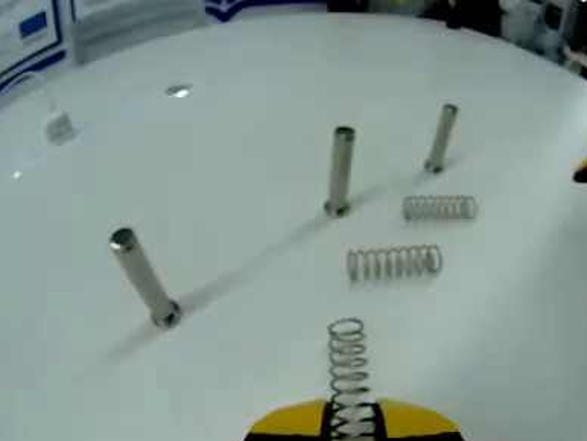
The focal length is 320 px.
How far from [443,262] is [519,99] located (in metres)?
0.461

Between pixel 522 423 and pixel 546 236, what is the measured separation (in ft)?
0.499

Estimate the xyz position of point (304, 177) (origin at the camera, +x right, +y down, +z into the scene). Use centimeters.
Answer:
(0.8, -3.2, 23.9)

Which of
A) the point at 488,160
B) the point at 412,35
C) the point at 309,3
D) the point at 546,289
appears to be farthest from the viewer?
the point at 309,3

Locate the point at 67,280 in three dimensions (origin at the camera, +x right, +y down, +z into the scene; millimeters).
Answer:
(-151, 34, 173)

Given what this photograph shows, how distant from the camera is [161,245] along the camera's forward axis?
0.631ft

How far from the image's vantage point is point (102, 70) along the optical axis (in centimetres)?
58.8

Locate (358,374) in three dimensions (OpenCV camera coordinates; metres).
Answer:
(0.027, 0.069, 0.130)

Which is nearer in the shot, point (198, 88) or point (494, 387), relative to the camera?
point (494, 387)

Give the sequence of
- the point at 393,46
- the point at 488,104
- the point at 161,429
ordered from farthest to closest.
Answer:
1. the point at 393,46
2. the point at 488,104
3. the point at 161,429

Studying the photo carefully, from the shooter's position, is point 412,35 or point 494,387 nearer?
point 494,387

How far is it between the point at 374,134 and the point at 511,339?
0.709ft

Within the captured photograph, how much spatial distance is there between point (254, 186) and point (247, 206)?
0.86 inches

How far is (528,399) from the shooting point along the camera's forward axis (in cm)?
10.9

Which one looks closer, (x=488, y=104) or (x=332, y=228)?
(x=332, y=228)

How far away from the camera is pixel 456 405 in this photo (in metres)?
0.114

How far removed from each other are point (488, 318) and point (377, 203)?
0.107 metres

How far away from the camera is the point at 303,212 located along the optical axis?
0.210m

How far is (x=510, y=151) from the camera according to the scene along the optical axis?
28.3 cm

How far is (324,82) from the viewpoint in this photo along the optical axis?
400 mm

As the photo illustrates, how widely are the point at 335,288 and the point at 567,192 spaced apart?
266mm

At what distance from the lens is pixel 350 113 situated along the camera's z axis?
325 mm

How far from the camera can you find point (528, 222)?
202 mm
